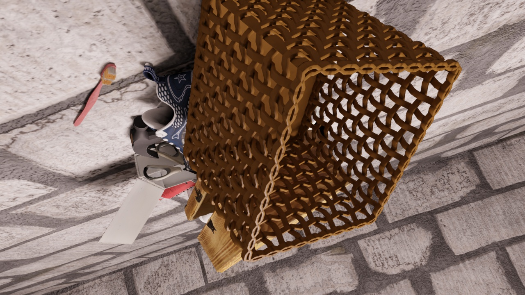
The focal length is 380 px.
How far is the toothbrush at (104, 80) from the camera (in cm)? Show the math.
Edge pixels: (112, 63), (78, 125)
Physical size across the view ≈ 10.8 cm
Size in pixels = √((112 − 78)² + (125 − 63)²) = 71 px
Distance = focal length × physical size / size in pixels = 380 × 10.8 / 71 = 57.8 cm
